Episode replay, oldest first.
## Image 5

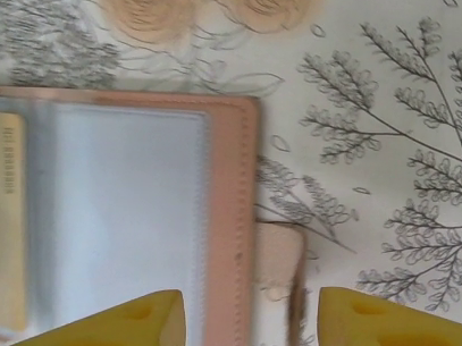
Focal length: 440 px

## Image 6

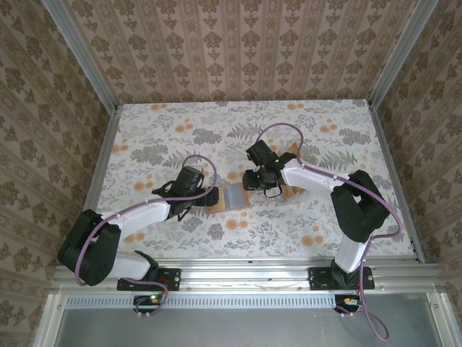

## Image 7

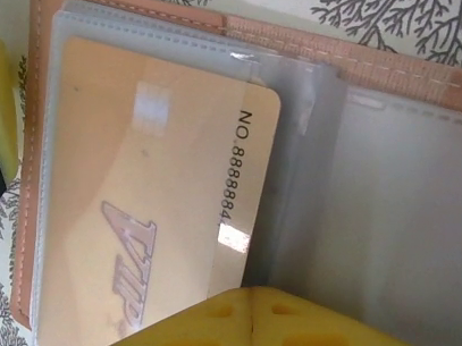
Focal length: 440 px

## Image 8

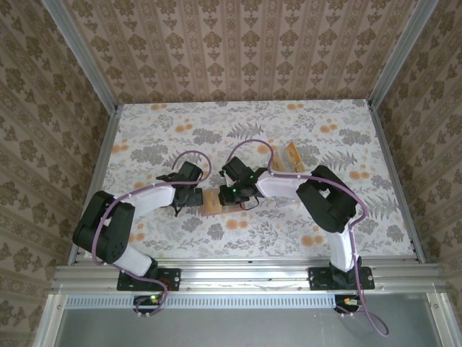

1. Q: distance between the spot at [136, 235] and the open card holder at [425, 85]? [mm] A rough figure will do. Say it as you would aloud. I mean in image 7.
seventy-two millimetres
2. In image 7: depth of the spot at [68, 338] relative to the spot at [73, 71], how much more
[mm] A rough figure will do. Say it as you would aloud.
twenty-one millimetres
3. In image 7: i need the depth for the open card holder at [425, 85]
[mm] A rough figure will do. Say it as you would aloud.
seventy-four millimetres
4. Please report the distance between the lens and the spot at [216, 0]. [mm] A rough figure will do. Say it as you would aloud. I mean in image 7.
ninety-two millimetres
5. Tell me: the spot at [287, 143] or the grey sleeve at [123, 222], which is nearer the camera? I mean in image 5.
the spot at [287, 143]
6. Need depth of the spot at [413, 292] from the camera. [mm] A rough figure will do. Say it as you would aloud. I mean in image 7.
eighty-three millimetres
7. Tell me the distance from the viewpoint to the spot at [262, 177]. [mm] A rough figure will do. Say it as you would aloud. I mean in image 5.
one hundred forty-six millimetres
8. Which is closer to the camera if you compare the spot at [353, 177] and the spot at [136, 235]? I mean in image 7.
the spot at [353, 177]
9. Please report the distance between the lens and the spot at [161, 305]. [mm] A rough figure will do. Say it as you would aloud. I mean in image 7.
one hundred eight millimetres
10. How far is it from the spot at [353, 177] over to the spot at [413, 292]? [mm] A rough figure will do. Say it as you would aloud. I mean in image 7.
twenty-four millimetres
